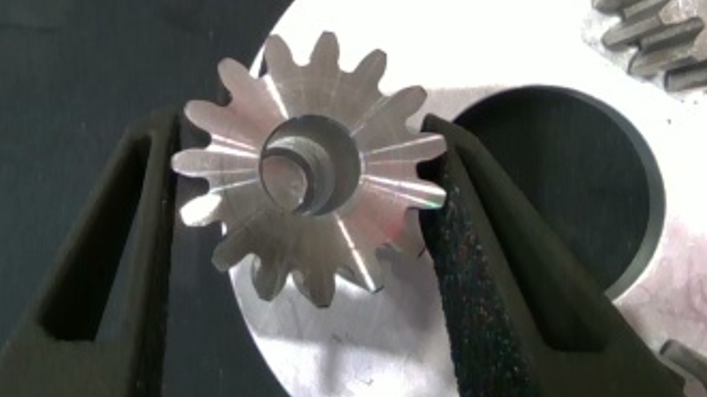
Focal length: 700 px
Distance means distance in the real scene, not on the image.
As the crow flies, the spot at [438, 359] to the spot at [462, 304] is 0.061 m.
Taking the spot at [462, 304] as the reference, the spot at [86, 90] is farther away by 0.056 m.
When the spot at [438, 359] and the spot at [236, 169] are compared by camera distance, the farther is the spot at [438, 359].
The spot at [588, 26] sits 0.160 m from the camera.
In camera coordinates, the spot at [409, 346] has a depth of 0.162 m.
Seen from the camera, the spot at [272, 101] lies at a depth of 0.104 m.
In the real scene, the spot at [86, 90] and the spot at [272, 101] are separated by 0.078 m, point to point.
